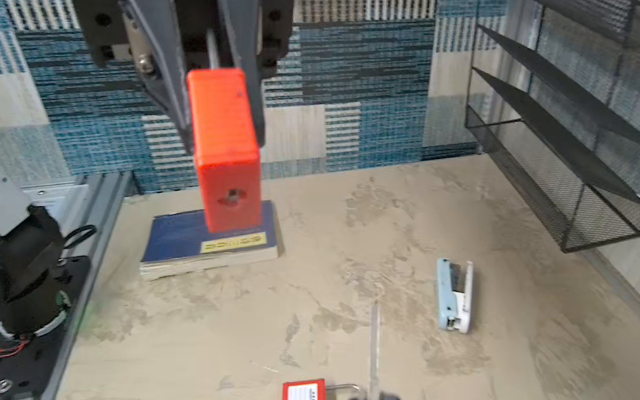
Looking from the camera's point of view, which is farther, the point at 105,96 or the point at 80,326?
the point at 105,96

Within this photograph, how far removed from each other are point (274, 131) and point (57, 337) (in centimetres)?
45.0

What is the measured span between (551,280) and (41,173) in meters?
0.86

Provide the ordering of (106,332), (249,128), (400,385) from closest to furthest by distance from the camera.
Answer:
(249,128) → (400,385) → (106,332)

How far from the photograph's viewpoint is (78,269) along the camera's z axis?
64.5 centimetres

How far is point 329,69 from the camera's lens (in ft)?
2.56

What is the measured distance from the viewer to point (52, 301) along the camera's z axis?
559mm

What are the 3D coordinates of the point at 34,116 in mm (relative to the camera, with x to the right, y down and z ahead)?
(-462, -131, 765)

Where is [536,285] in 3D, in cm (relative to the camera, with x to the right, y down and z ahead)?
(30.8, 11.2, 57.5)

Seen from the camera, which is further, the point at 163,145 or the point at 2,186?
the point at 163,145

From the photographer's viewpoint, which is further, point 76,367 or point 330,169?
point 330,169

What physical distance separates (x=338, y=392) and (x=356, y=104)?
0.51 metres

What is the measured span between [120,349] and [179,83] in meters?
0.46

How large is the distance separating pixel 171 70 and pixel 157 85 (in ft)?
0.13

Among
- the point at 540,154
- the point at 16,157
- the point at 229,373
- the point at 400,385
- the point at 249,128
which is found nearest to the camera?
the point at 249,128

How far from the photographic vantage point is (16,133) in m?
0.78

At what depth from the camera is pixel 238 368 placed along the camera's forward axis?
514 millimetres

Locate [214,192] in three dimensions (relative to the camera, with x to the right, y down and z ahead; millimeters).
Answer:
(-35, -3, 153)

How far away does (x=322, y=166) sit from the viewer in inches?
35.06

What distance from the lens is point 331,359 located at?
20.11 inches

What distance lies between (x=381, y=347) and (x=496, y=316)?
0.16 meters

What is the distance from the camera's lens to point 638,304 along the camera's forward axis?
554mm

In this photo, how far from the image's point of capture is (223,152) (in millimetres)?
145
